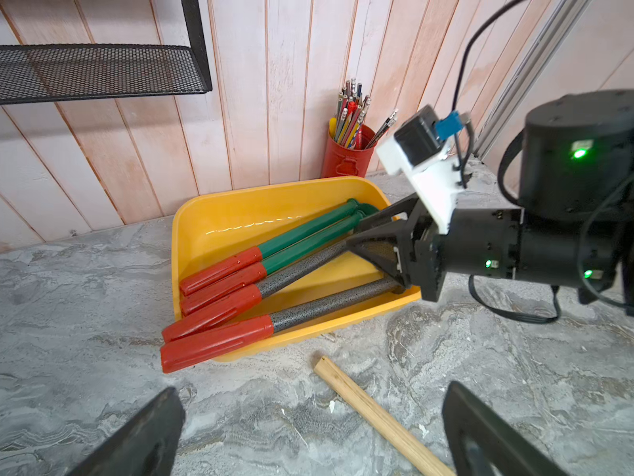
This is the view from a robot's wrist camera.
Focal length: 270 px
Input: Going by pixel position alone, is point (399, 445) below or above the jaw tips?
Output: Below.
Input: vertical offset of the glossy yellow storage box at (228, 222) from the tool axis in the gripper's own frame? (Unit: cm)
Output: 8.8 centimeters down.
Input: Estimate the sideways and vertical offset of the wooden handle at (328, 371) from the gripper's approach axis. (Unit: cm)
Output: 2.1 centimeters to the right, 20.3 centimeters down.
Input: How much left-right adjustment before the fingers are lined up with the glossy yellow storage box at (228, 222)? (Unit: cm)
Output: 14.4 centimeters to the left.
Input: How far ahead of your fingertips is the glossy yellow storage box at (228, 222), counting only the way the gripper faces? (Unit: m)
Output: Approx. 0.360 meters.
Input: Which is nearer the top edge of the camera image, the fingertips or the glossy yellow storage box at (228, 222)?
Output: The glossy yellow storage box at (228, 222).
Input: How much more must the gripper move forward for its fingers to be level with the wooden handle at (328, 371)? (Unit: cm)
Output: Approx. 17.4 centimeters.
